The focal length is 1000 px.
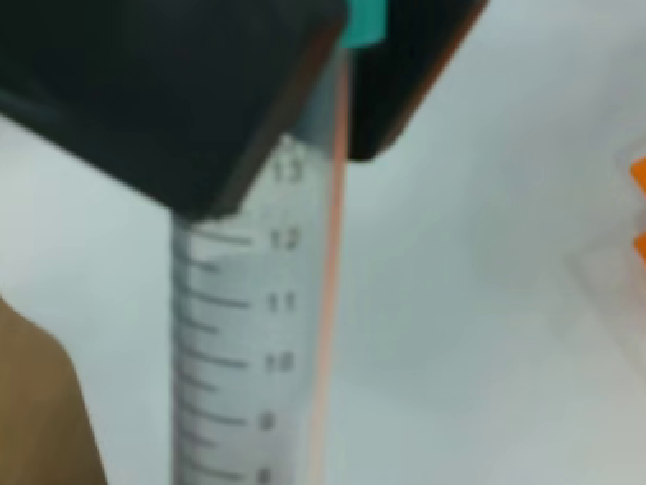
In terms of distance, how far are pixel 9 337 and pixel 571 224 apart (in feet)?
2.942

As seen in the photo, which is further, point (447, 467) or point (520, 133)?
point (520, 133)

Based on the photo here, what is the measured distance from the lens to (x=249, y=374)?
0.099m

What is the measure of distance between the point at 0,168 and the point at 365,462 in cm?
22.7

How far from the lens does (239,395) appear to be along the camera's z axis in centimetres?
10.0

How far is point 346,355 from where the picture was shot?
37.4cm

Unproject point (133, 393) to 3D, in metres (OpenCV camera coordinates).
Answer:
(-0.074, 0.059, 0.392)

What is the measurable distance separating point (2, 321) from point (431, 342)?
0.888 m

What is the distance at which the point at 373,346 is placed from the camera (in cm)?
37.2

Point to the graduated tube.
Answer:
(249, 382)

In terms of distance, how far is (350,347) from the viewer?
1.228ft

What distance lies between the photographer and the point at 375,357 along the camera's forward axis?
370 mm

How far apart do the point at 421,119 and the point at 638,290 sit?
0.111 meters

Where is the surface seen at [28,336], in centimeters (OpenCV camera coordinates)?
(-33.3, 10.6, 113.1)

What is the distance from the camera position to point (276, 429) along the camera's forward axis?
0.335ft

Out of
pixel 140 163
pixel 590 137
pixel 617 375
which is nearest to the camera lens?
pixel 140 163

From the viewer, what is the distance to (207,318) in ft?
0.322

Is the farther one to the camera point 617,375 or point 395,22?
point 617,375
